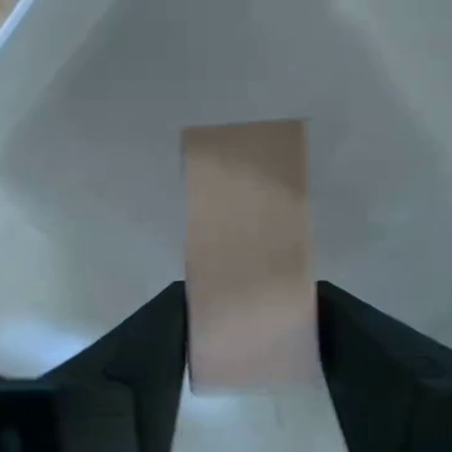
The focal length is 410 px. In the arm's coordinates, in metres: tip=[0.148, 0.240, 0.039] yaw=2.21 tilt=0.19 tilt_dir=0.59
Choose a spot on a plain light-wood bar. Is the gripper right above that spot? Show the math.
Plain light-wood bar: at (244, 215)
Spot straight below the gripper: (253, 296)
Offset right in the picture ≈ -0.004 m
Offset up in the picture ≈ 0.028 m
Picture right, in the arm's axes = (cos(yaw), sin(yaw)) = (cos(2.21), sin(2.21)) = (-0.597, 0.803)
Picture up, in the arm's axes = (-sin(yaw), cos(yaw)) = (-0.803, -0.597)
Move = offset right · picture right + offset up · picture up = -0.004 · (-0.597, 0.803) + 0.028 · (-0.803, -0.597) = (-0.020, -0.020) m
Target = tip + move = (0.148, 0.240) + (-0.020, -0.020) = (0.128, 0.220) m
Distance to move = √((-0.020)² + (-0.020)²) = 0.028 m
Lined up (within 0.02 m)? 0.028 ≥ 0.02, so no
